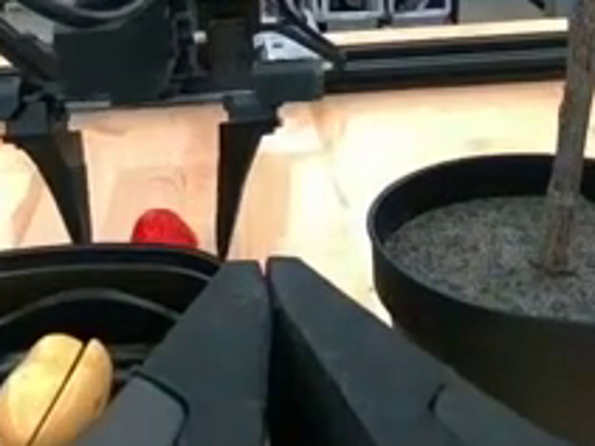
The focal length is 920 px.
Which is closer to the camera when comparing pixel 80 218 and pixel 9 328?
pixel 9 328

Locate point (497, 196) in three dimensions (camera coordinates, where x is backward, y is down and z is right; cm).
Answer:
(-36.6, -1.1, 7.5)

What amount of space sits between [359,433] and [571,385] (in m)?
0.218

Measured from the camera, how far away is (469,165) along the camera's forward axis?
0.367 meters

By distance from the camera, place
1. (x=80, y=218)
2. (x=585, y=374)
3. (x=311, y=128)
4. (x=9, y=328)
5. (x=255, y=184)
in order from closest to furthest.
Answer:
1. (x=585, y=374)
2. (x=9, y=328)
3. (x=80, y=218)
4. (x=255, y=184)
5. (x=311, y=128)

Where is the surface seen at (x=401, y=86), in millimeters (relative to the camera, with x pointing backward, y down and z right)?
(-712, -106, 77)

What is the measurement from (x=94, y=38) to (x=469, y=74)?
1.308 ft

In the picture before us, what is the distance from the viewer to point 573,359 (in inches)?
10.61

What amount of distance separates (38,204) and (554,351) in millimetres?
369

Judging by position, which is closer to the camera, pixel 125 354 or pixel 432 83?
pixel 125 354

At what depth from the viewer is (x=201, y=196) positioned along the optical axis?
56.1 centimetres

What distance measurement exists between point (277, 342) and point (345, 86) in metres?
0.633

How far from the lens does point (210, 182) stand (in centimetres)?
57.8

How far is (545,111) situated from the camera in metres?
0.667

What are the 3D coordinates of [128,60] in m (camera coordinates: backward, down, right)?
(-0.388, -0.071, -0.074)

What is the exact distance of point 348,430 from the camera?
0.074m

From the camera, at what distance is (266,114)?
0.443 metres

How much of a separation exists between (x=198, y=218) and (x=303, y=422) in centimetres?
45.2

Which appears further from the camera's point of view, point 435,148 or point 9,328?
point 435,148

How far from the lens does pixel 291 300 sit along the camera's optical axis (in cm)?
9.4

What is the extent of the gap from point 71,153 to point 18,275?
3.17 inches

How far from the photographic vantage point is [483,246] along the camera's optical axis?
0.334 m

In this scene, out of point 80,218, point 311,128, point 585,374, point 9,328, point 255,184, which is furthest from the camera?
point 311,128
